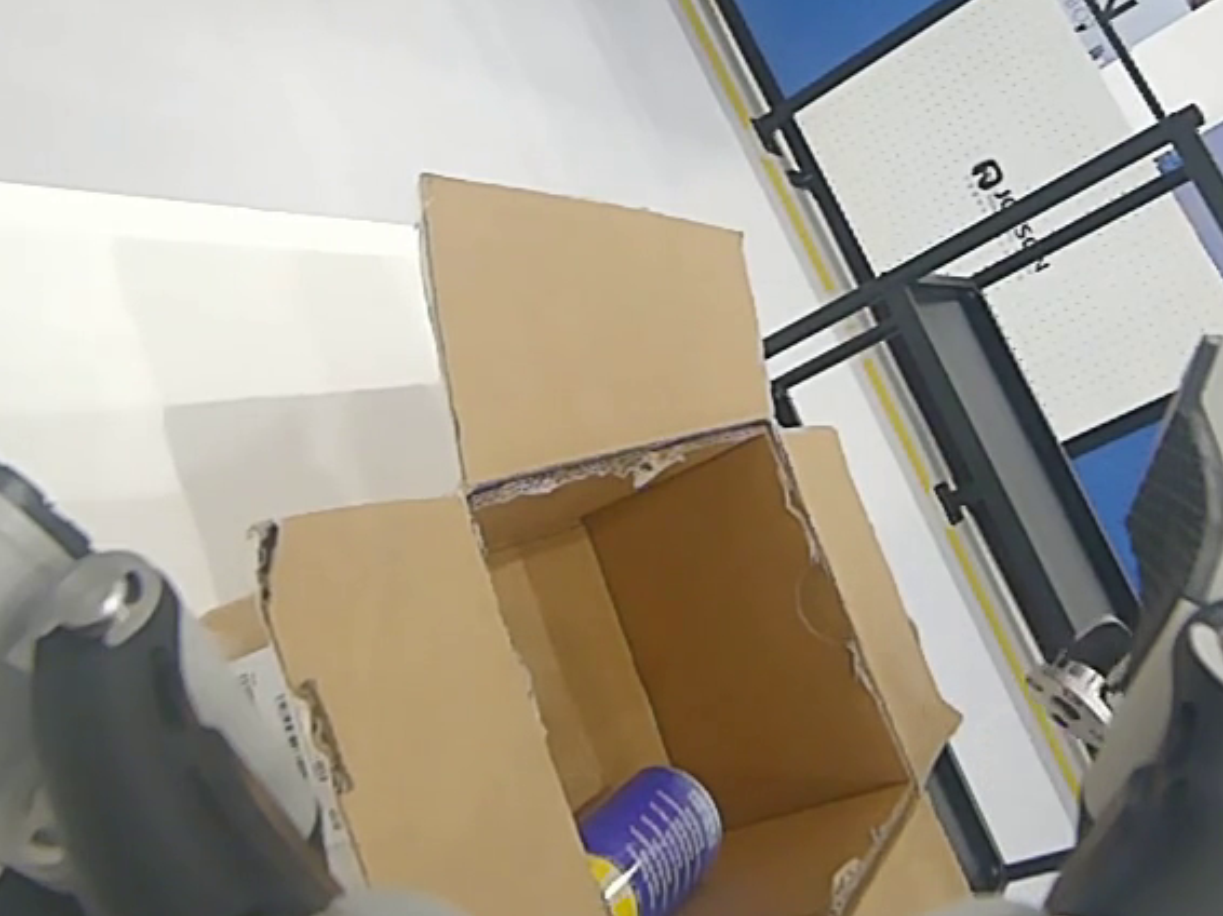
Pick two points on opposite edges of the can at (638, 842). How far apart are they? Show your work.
True size ≈ 6.3 cm
Edges: (599, 803), (689, 893)
Size in the image = √((689 - 599)² + (893 - 803)²) = 127 px
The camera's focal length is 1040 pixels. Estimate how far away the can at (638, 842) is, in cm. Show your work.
Depth = focal length · true size / size in the image = 1040 · 6.3 / 127 = 51.6 cm
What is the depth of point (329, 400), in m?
0.567
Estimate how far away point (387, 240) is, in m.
0.679
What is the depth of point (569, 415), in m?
0.444
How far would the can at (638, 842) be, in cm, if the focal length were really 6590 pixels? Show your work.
Depth = focal length · true size / size in the image = 6590 · 6.3 / 127 = 326.9 cm
